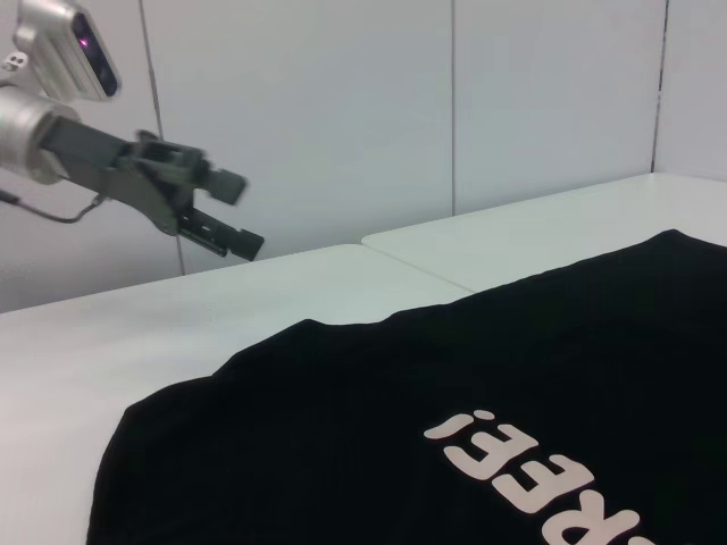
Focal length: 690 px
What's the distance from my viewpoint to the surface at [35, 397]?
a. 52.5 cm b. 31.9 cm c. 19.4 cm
a
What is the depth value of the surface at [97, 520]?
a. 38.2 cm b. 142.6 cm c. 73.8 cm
a
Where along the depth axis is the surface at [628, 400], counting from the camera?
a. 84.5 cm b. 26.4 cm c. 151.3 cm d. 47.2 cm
d
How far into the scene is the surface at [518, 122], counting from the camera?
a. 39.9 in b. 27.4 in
a
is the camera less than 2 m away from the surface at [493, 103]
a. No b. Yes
b
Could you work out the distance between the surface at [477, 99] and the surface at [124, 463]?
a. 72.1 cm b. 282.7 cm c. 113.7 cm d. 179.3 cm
a
